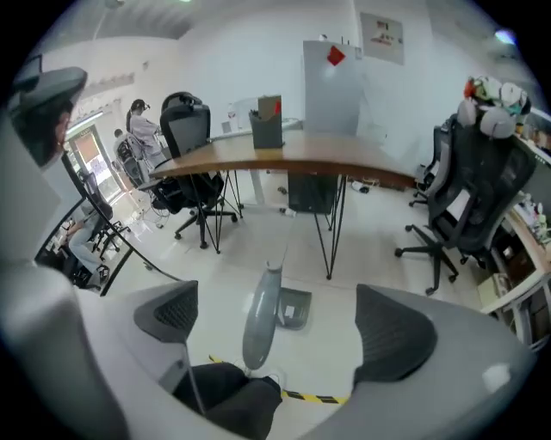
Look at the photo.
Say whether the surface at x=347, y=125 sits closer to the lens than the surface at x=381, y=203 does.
yes
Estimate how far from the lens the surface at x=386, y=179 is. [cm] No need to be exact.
23 cm
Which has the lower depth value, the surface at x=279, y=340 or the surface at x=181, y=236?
the surface at x=279, y=340
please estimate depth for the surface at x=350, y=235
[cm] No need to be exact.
103 cm
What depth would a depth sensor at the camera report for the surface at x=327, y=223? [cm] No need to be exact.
115 cm
